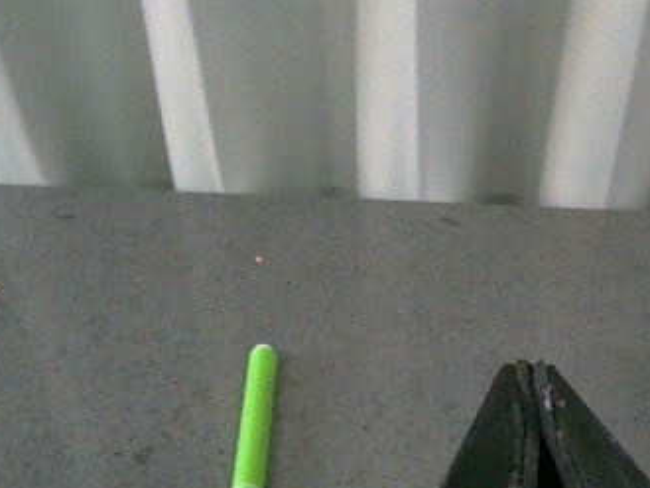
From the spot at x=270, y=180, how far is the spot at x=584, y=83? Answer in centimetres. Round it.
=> 25
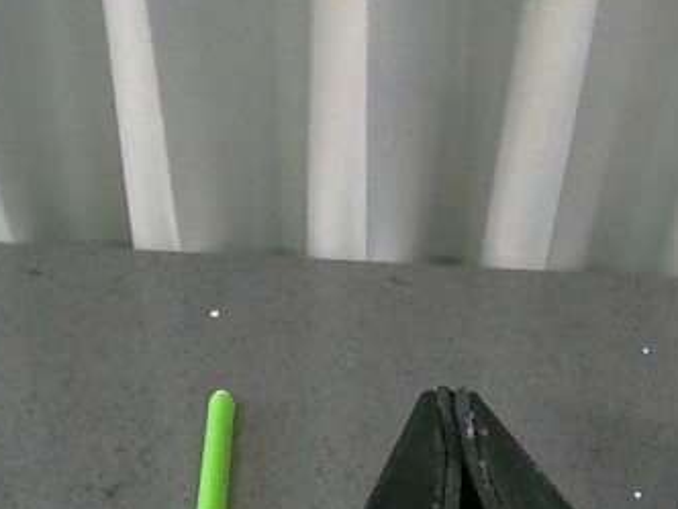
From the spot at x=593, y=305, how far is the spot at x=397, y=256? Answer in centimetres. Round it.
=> 16
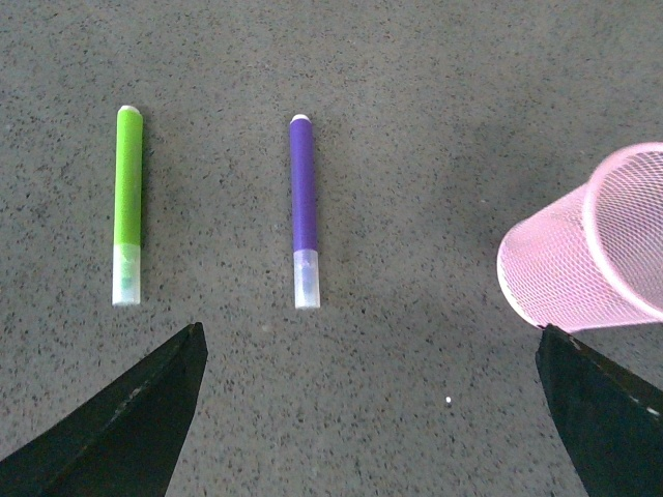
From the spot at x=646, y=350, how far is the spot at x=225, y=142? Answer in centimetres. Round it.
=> 31
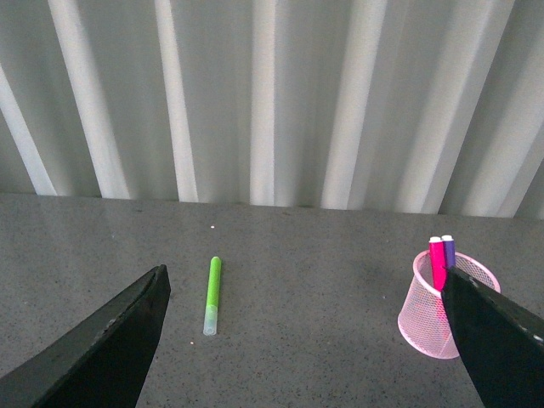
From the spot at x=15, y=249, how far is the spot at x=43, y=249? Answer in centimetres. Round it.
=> 4
